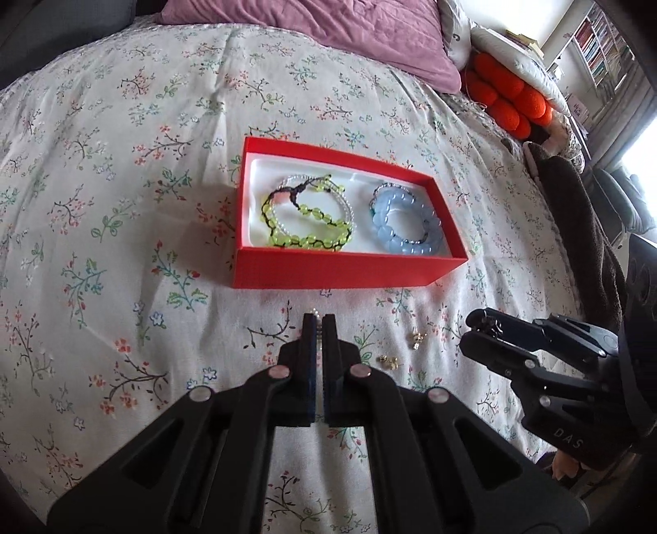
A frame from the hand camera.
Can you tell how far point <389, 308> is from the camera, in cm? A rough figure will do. It's about 20 centimetres away.
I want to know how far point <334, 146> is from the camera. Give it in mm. 261 millimetres, roughly.
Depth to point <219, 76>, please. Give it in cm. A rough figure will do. 24 centimetres or so.
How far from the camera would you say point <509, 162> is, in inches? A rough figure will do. Close to 16 inches.
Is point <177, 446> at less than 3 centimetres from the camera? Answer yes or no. no
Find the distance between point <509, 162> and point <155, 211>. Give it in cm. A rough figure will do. 63 centimetres
